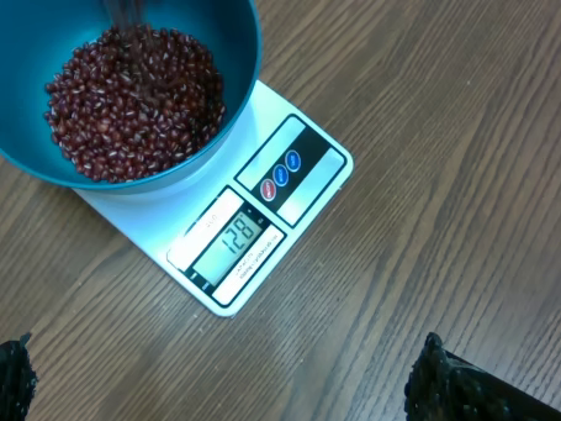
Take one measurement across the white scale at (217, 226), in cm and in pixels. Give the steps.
Actual size ~ 15.2 cm
Edge pixels: (151, 257), (287, 101)
Size in the image = sqrt((287 - 151)**2 + (257 - 101)**2) = 207 px
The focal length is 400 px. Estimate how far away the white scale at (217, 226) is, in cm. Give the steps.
Distance = focal length * actual size / size in the image = 400 * 15.2 / 207 = 29.4 cm
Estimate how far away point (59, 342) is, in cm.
28.3
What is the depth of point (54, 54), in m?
0.279
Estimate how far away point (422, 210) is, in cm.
30.1
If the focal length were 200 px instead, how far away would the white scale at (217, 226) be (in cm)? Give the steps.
Distance = focal length * actual size / size in the image = 200 * 15.2 / 207 = 14.7 cm
